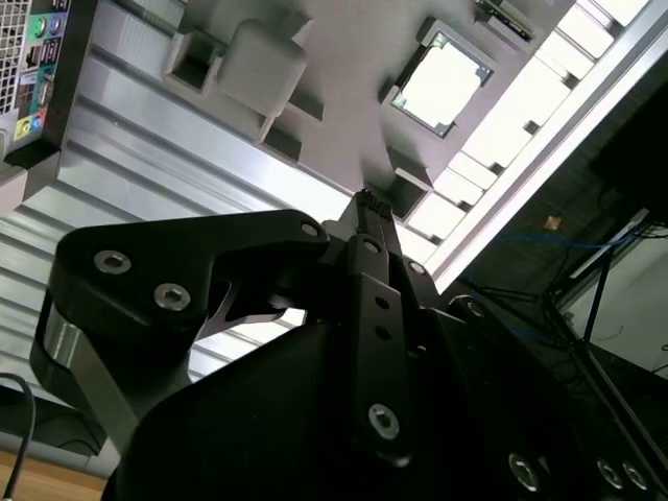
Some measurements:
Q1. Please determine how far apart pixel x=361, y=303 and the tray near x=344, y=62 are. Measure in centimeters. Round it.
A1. Best guess: 24 cm.

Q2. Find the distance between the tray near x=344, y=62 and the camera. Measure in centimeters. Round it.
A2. It's roughly 29 cm from the lens.

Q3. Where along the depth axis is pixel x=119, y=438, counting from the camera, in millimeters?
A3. Pixel x=119, y=438 sits about 68 mm away.

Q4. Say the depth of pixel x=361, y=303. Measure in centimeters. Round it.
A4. Looks like 9 cm.

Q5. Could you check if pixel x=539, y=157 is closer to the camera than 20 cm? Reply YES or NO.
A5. NO

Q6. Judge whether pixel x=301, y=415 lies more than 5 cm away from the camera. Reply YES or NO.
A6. YES

